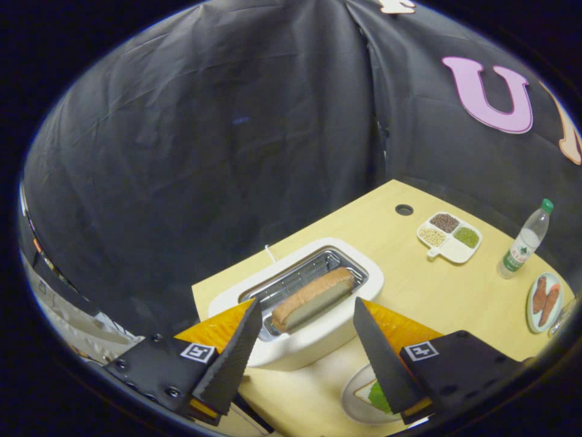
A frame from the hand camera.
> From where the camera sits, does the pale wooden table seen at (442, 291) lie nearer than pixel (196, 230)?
yes
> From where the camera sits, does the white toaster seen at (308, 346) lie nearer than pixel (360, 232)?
yes
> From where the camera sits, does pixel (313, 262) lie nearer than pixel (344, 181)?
yes
